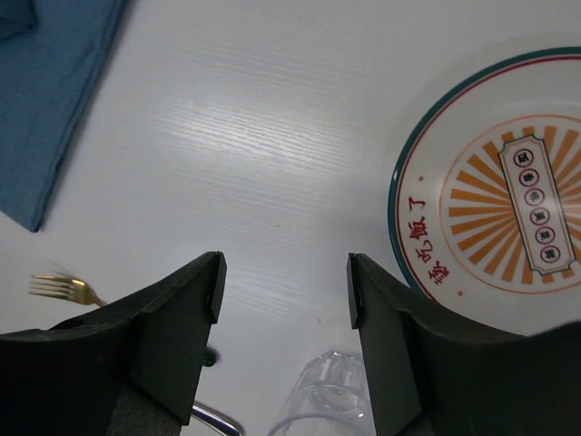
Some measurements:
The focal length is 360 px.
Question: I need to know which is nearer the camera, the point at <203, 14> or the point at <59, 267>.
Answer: I'd say the point at <203, 14>.

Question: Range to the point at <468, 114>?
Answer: 9.5 inches or so.

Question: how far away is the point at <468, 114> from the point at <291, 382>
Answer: About 10.2 inches, straight-line.

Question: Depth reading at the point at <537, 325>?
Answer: Depth: 10.2 inches.

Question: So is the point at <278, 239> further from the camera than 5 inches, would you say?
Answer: Yes

